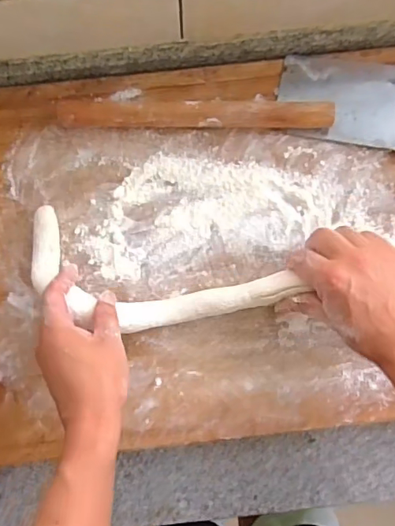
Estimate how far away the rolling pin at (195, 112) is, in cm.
52.7
